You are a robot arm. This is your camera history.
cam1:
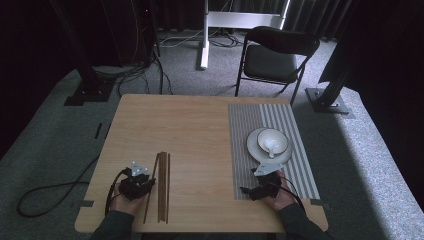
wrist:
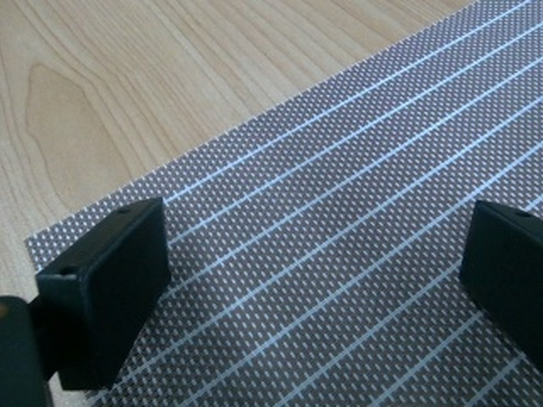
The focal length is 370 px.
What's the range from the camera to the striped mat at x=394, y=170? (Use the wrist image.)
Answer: ~0.115 m
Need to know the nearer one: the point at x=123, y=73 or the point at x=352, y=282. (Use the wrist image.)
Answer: The point at x=352, y=282
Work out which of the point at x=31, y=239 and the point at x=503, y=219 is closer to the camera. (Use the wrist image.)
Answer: The point at x=503, y=219
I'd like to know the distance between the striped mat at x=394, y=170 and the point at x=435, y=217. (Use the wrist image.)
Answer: ~0.019 m
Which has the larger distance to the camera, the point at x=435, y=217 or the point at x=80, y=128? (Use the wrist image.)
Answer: The point at x=80, y=128
